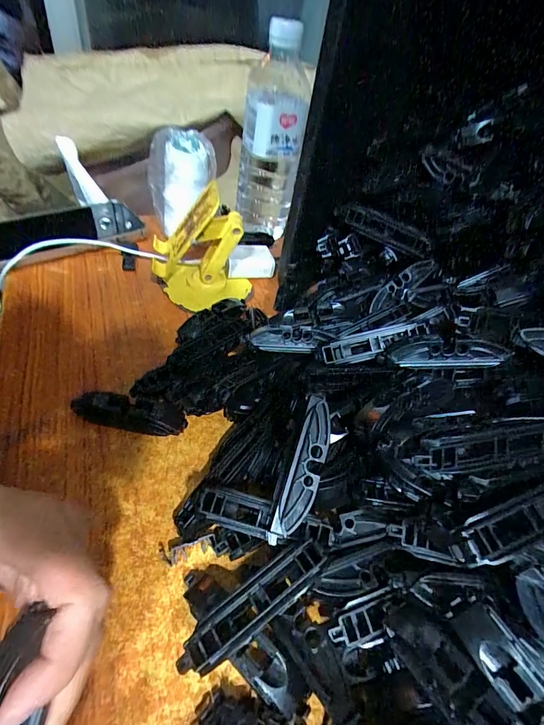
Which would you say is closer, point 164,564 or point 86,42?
point 164,564

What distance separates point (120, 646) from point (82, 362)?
201mm

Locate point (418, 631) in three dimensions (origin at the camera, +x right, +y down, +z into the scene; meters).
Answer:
(0.065, 0.120, 0.166)

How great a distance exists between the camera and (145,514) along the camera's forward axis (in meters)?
0.232

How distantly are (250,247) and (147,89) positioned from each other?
555 millimetres

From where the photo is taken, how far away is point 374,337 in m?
0.268

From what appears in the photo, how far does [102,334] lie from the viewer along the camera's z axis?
32.8 centimetres

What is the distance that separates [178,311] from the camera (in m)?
0.363

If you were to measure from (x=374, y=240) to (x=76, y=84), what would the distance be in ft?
2.580

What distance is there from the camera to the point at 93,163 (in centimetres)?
70.4

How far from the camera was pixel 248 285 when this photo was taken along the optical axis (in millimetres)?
415

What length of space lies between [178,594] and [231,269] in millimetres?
312

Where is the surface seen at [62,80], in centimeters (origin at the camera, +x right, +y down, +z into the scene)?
(-42.5, -57.2, 75.5)

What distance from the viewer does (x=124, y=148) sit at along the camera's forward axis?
2.255ft

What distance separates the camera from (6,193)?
0.851 meters

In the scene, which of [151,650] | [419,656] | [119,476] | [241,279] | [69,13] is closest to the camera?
[419,656]

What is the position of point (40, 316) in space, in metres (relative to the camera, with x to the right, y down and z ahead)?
(-0.207, -0.041, 0.333)

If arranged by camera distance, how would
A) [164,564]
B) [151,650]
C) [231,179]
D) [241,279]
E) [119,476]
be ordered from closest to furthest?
[151,650], [164,564], [119,476], [241,279], [231,179]

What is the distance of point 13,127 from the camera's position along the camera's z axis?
719 millimetres

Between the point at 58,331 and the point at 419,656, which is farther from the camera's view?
the point at 58,331

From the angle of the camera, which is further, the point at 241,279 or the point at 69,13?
the point at 69,13

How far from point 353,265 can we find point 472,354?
0.132 m

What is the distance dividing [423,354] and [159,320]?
0.761ft
